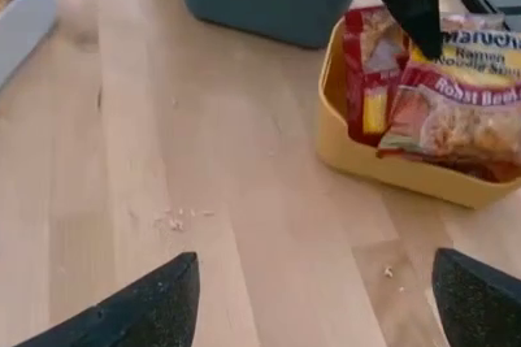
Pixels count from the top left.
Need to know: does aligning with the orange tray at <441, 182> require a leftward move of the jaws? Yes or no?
no

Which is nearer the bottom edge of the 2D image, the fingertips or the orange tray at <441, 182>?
the fingertips

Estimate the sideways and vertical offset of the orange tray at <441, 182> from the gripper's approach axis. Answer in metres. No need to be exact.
right by 0.14 m, down by 0.06 m

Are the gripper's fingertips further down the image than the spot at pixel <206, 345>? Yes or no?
no

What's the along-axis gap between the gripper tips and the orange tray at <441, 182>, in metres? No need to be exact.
0.25 m

